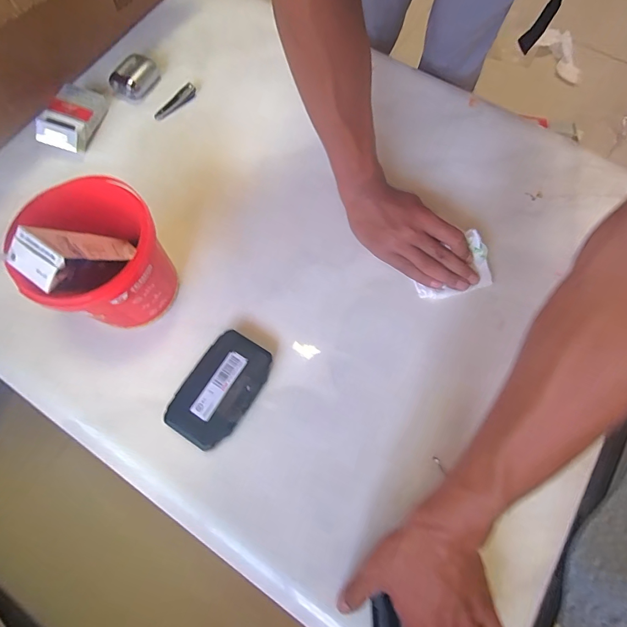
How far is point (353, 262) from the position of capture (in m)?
0.469

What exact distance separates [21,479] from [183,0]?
3.363 feet

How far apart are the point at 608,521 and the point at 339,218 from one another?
0.712 m

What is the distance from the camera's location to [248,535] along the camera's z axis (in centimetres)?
37.4

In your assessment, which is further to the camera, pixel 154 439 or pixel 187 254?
pixel 187 254

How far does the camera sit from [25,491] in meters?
0.818

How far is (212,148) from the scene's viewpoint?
53.3 cm

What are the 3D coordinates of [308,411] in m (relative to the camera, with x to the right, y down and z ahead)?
(-0.006, 0.113, 0.423)

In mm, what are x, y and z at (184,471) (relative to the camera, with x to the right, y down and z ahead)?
(-135, 165, 385)

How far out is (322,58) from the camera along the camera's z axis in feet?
0.959

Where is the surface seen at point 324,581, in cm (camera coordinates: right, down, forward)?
(1.1, 26.1, 35.8)

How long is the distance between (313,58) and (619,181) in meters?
0.467

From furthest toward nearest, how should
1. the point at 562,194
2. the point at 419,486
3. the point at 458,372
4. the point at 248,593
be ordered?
the point at 248,593 → the point at 562,194 → the point at 458,372 → the point at 419,486

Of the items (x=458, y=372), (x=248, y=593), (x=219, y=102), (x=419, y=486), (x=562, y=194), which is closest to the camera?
(x=419, y=486)

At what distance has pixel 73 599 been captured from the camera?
718mm

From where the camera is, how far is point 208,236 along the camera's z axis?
1.583 ft

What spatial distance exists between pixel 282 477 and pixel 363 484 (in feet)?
0.288

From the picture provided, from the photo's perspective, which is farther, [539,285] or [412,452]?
[539,285]

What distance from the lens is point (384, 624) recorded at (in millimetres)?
341

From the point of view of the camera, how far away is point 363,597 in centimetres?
34.0

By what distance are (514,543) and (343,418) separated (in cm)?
21.8

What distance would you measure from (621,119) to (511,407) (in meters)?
1.320

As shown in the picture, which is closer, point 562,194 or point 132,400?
point 132,400
